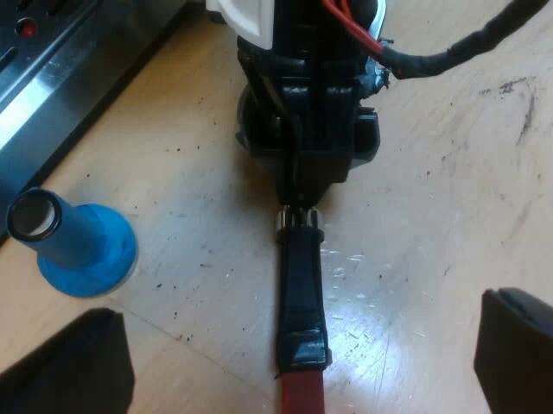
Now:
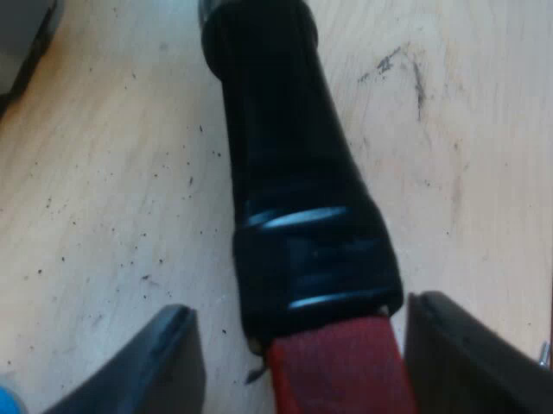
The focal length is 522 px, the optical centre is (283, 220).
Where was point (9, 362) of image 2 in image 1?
[135, 207]
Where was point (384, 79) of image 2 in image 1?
[501, 99]
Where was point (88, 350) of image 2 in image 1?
[195, 221]
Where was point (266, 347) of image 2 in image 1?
moved
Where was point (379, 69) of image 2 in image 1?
[501, 89]
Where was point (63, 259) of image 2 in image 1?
[198, 147]
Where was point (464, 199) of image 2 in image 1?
[527, 221]
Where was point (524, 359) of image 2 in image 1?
on the gripper
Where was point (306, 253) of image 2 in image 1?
moved
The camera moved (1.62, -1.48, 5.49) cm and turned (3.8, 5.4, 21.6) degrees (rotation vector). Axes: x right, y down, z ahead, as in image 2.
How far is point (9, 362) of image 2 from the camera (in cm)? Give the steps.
Match in image 1: (135, 207)
Lens distortion: small
With the camera's turn undone = (135, 207) rotated by (-3.8, -5.4, -21.6) degrees = (93, 308)
Disparity in x = 93 - 9 = 84 px
Pixels from centre = 93 - 283 = -190 px
Depth = (focal length * move right - pixels from centre * move ahead) / disparity = (522 * 1.62 - (-190) * 5.49) / 84 = (845.64 - (-1043.1)) / 84 = 1888.74 / 84 = 22.5 cm
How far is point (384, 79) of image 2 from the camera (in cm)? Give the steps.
Match in image 1: (501, 99)
Lens distortion: small
With the camera's turn undone = (501, 99) rotated by (-3.8, -5.4, -21.6) degrees = (393, 78)
Disparity in x = 393 - 384 = 9 px, too small to triangulate
Estimated depth ≈ 27.9 cm
